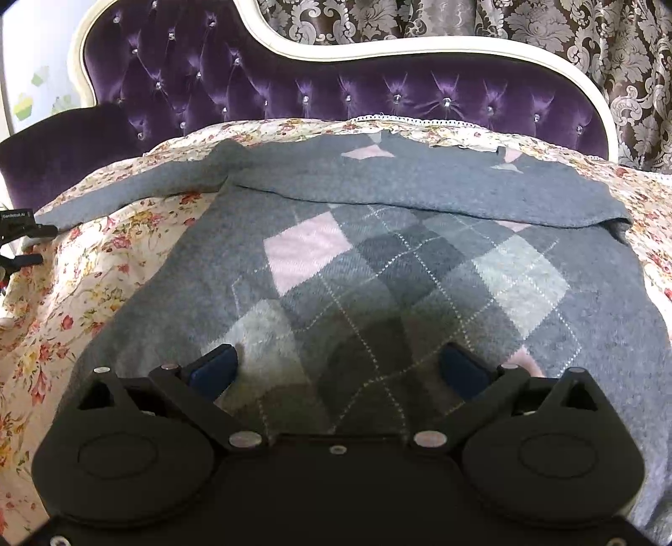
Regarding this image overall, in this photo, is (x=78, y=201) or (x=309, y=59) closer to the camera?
(x=78, y=201)

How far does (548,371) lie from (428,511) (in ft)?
0.37

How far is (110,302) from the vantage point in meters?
0.19

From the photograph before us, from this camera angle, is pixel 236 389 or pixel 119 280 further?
pixel 119 280

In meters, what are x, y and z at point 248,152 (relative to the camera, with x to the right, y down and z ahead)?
(-0.119, -0.160, 0.371)

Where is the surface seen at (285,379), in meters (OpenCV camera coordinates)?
(-0.024, 0.045, 0.132)

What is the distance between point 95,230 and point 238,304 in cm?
26.4

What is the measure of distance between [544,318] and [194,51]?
2.584 feet

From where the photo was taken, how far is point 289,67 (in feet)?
1.82

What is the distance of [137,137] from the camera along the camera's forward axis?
1.876 ft

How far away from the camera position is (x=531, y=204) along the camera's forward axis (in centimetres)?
23.3

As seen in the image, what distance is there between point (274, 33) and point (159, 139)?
363 millimetres

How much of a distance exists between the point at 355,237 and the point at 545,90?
547mm

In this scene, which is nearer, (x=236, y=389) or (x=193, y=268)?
(x=236, y=389)

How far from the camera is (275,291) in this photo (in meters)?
0.18

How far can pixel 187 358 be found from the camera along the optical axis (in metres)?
0.15

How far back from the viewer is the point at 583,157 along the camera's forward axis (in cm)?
39.9

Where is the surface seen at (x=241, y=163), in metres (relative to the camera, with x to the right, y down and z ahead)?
(-0.117, -0.135, 0.344)

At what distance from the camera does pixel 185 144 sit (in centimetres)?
54.7

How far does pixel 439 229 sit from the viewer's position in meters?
0.21

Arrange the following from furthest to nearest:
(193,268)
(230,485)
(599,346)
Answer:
(193,268)
(599,346)
(230,485)

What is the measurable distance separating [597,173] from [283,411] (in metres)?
0.54

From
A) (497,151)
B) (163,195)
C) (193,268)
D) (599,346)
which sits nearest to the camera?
(599,346)
